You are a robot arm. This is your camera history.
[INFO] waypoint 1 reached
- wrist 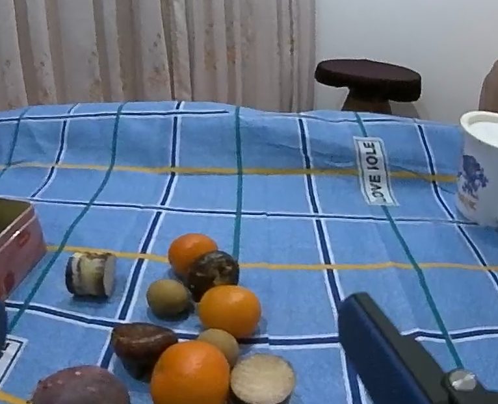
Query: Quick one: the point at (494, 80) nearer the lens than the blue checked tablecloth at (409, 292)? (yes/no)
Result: No
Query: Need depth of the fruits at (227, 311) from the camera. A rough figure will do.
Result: 242 millimeters
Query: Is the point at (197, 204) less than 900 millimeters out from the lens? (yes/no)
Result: Yes
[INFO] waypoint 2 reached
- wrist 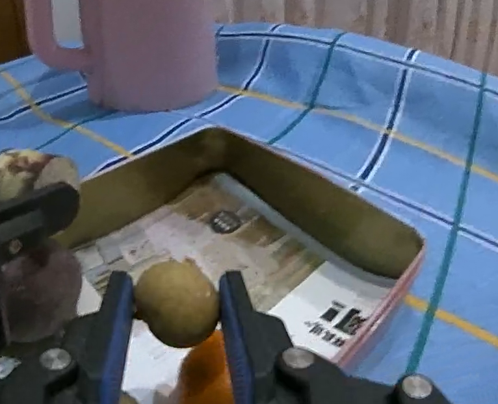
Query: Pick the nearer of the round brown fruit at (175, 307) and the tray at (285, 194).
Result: The round brown fruit
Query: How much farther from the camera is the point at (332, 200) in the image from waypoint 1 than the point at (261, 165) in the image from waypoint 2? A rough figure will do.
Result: 187 millimeters
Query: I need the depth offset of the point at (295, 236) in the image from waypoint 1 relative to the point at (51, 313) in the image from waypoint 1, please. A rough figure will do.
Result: 102 millimeters
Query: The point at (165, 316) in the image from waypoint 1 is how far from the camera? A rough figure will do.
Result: 266 millimeters
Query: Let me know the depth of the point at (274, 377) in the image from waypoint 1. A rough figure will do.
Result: 195 millimeters
